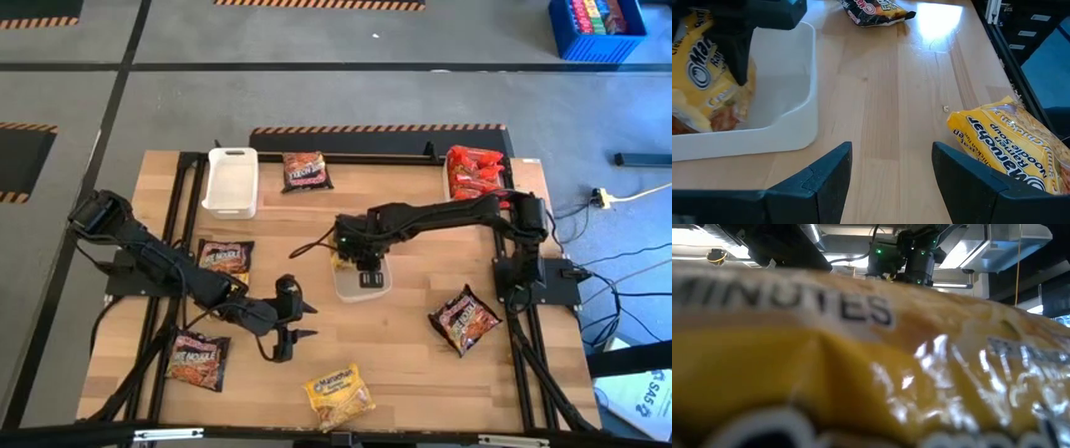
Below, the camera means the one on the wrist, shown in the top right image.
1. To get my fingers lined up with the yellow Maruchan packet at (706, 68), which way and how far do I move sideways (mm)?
Laterally, the yellow Maruchan packet at (706, 68) lies away from the gripper tips by 162 millimetres to the left.
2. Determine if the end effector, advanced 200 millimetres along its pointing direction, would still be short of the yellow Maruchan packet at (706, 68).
no
